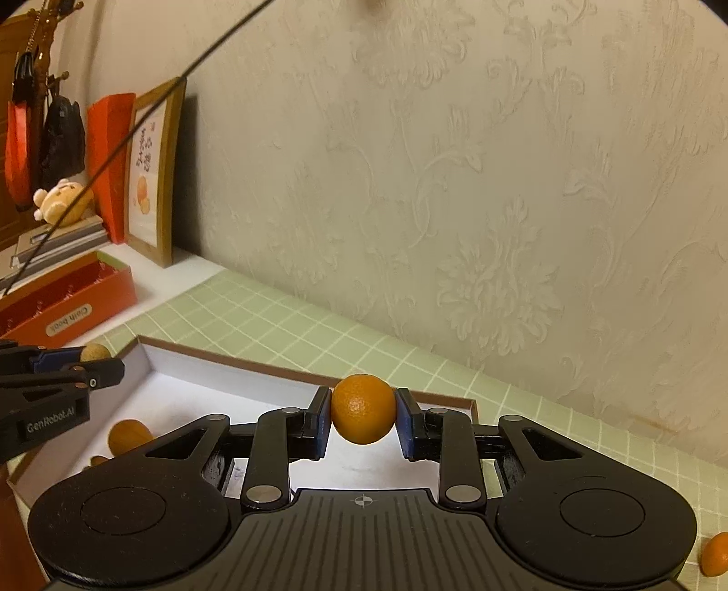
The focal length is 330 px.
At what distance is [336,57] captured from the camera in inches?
12.33

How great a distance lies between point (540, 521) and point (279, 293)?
1.494ft

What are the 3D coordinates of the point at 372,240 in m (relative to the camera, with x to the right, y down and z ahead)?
(0.011, -0.087, 0.395)

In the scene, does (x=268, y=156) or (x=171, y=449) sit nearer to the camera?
(x=171, y=449)

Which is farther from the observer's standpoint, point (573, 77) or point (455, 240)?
point (455, 240)

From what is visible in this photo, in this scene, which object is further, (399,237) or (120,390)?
(399,237)

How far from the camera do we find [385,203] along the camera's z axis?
1.200ft

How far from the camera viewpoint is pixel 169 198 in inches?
19.94

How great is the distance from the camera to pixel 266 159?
43.2cm

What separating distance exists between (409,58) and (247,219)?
13.50 inches

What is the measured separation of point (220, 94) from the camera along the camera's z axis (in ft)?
1.407

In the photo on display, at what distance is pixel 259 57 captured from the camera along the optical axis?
0.363 meters

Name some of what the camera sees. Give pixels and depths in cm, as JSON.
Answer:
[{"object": "small orange", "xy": [364, 414], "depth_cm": 12.7}]

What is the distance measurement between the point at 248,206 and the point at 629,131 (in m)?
0.504

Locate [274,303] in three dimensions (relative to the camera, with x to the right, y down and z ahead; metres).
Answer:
(-0.118, -0.015, 0.445)

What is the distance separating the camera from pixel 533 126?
24.5 cm

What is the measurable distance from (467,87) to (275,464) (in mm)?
336

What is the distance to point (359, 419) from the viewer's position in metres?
0.126
